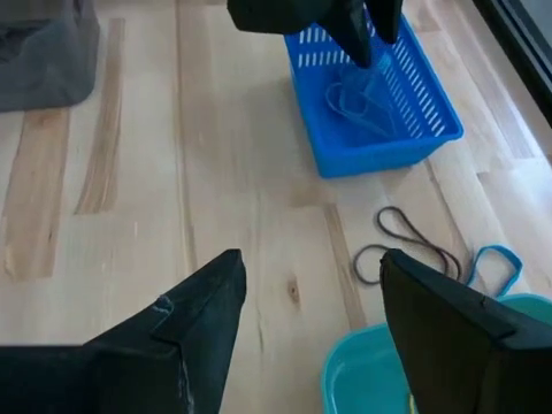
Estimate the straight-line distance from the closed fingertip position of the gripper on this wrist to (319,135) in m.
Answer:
0.177

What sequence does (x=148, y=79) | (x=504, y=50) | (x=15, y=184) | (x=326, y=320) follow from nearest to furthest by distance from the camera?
(x=326, y=320), (x=15, y=184), (x=148, y=79), (x=504, y=50)

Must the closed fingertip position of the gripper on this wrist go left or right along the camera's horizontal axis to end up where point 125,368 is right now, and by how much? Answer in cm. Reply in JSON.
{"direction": "left", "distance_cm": 2.9}

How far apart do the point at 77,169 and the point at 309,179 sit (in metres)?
0.195

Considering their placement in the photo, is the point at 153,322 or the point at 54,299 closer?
the point at 153,322

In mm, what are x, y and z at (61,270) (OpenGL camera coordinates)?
(-156, -47, -275)

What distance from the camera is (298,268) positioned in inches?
11.10

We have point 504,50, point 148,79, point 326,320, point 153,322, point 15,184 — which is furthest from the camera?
point 504,50

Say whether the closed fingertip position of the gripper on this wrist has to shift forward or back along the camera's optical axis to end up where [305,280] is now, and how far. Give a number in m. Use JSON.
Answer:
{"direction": "forward", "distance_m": 0.169}

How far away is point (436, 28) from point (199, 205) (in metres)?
0.334

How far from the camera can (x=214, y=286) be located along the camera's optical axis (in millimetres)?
79

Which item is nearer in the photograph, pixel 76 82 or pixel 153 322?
pixel 153 322

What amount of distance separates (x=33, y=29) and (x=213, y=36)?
18.3cm

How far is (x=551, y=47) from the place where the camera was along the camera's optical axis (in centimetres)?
166.6

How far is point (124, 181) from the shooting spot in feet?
1.020

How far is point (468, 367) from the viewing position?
0.216ft

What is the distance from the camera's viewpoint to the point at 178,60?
1.235ft

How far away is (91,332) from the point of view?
256 mm

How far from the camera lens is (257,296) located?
0.271 meters

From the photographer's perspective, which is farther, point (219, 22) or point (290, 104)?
point (219, 22)

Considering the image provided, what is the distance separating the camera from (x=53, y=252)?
0.922ft

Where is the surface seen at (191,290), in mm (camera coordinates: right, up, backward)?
(-17, -17, -77)

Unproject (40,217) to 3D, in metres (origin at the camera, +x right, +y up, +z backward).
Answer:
(-0.183, -0.008, -0.293)

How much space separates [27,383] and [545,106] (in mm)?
447

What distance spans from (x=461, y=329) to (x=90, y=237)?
11.09 inches

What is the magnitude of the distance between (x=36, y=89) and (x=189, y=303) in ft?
1.090

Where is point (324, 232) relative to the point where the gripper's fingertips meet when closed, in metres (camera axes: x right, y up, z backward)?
(0.026, -0.002, -0.186)
